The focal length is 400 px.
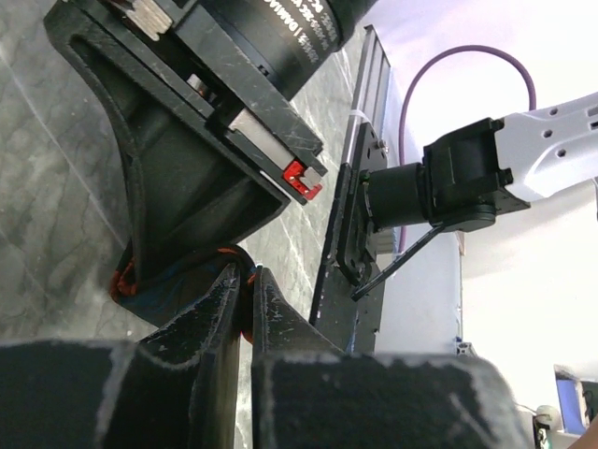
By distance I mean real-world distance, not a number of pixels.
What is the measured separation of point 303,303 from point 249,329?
7.77 inches

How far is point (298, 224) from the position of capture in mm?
328

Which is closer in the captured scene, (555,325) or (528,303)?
(528,303)

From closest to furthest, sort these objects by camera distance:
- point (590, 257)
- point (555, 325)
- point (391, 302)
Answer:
point (391, 302), point (590, 257), point (555, 325)

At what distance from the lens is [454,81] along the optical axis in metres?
0.63

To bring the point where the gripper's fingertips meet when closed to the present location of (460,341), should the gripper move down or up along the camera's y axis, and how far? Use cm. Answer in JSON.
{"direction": "down", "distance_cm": 20.3}

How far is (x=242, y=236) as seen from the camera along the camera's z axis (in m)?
0.17

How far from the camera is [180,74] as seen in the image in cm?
12.1

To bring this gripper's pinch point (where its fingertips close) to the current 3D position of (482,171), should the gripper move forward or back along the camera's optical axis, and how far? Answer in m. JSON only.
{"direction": "forward", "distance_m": 0.200}

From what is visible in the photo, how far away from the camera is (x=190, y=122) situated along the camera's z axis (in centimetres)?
12.8

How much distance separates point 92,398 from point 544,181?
0.37m

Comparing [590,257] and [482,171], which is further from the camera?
[590,257]

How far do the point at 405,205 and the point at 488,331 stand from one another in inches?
64.48

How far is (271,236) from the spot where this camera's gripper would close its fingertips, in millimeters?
145

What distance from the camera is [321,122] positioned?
39.7cm

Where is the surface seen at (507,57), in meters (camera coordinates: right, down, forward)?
(0.287, -0.230, 0.578)

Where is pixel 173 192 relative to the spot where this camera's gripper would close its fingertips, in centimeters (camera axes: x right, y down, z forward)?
(-3.1, -3.1, 0.4)

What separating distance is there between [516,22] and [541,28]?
32 mm

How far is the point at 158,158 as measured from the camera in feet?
0.47

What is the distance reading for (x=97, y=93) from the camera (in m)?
0.11

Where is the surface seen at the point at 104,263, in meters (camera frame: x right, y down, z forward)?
(-0.088, 0.017, 0.174)

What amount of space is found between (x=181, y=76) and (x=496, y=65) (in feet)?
1.96

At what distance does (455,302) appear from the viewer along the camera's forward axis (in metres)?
0.82

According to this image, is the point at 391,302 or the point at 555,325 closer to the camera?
the point at 391,302

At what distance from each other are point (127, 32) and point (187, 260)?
0.09 meters

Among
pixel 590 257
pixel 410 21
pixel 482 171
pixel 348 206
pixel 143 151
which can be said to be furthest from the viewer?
pixel 590 257

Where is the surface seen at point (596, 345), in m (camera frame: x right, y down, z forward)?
(1.222, 0.499, 1.745)
